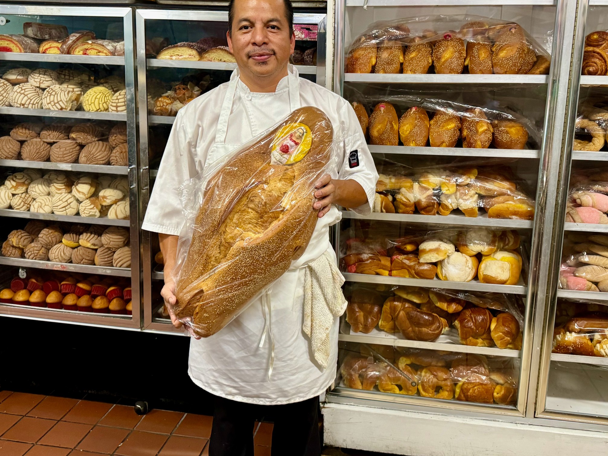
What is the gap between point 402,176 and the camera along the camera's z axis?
7.47 feet

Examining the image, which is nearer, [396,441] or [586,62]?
[586,62]

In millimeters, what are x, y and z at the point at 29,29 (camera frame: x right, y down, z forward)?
(-1277, -925, 2596)

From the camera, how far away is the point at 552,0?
6.17ft

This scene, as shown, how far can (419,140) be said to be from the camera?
214cm

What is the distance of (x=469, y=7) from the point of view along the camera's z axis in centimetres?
229

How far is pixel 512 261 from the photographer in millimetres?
2220

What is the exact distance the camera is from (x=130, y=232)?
252cm

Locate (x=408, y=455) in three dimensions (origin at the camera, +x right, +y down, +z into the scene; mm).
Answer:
(426, 925, 2329)

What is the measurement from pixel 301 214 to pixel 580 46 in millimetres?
1176

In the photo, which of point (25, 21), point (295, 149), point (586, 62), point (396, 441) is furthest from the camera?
point (25, 21)

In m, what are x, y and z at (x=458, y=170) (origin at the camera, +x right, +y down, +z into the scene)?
(0.63, -0.24, 2.25)

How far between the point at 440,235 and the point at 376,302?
41 centimetres

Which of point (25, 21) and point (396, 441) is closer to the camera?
point (396, 441)

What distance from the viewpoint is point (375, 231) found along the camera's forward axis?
7.91 ft

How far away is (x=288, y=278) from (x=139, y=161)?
1.02m

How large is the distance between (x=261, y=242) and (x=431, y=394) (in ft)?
4.11

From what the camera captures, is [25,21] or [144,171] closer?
[144,171]

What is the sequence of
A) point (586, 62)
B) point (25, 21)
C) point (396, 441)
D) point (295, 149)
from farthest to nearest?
1. point (25, 21)
2. point (396, 441)
3. point (586, 62)
4. point (295, 149)

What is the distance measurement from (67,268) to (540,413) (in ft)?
7.10

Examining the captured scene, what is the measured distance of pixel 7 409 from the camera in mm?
2716

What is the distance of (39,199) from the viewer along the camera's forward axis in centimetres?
266

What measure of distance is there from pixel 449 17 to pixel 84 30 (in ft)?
5.85
